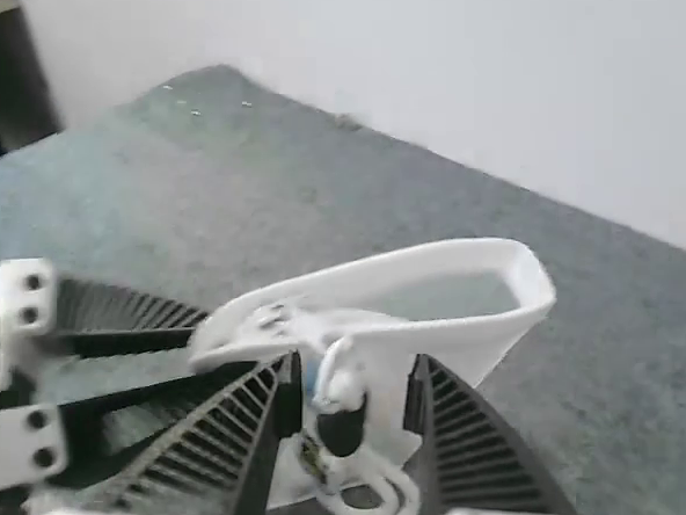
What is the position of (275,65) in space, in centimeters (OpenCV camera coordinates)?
(-9.3, -26.3, 72.2)

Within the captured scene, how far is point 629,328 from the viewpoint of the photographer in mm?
412

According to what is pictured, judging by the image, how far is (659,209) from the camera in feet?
1.621

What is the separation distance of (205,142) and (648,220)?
0.483 m

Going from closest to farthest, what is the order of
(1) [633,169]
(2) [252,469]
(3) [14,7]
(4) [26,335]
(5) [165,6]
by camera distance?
(2) [252,469] → (4) [26,335] → (1) [633,169] → (5) [165,6] → (3) [14,7]

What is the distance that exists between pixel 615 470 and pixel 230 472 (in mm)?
321

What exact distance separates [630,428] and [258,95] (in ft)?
1.860

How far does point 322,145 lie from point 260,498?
0.541m

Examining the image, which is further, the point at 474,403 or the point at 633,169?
the point at 633,169

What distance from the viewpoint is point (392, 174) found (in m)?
0.567

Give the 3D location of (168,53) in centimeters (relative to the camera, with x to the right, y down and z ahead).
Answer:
(-28.8, -33.6, 87.1)

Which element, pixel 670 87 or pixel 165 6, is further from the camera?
pixel 165 6

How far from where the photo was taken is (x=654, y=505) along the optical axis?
31.2cm

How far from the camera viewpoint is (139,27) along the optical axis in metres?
0.881

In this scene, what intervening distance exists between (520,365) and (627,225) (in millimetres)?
228

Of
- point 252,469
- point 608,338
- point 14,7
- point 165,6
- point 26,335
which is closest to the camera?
point 252,469

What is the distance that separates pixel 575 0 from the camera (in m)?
0.436

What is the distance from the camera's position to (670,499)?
0.314 metres

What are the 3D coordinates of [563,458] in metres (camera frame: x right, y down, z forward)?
(0.142, 0.129, 0.335)

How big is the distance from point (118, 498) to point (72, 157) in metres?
0.614

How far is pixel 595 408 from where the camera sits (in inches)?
14.13

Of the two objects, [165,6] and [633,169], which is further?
[165,6]

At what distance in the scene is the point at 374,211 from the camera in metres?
0.521
